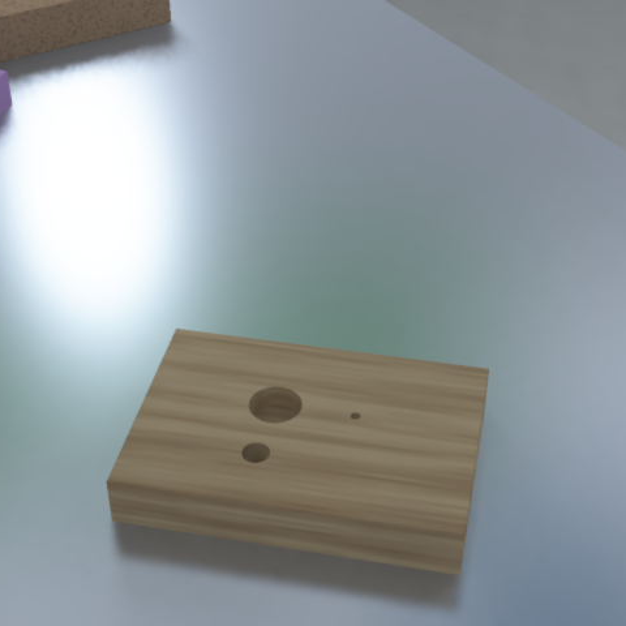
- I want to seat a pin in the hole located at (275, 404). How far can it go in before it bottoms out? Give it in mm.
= 11
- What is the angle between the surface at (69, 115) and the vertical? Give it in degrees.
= 90
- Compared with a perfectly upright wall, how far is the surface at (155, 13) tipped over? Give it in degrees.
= 0
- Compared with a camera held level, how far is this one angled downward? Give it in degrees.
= 38
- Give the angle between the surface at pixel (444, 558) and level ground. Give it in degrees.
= 90
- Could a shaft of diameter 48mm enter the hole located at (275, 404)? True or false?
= False.
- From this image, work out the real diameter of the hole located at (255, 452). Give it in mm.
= 12
